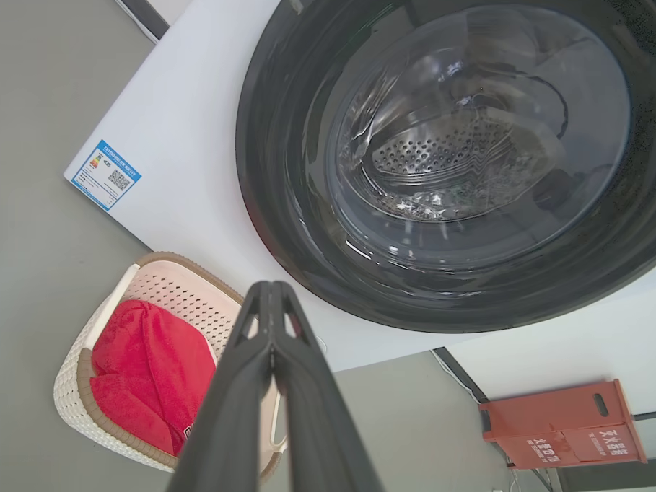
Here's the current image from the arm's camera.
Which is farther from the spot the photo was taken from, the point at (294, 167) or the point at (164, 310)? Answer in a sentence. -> I think the point at (164, 310).
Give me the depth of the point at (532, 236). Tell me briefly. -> 47.4 cm from the camera.
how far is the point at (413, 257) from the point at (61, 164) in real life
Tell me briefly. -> approx 55.5 cm
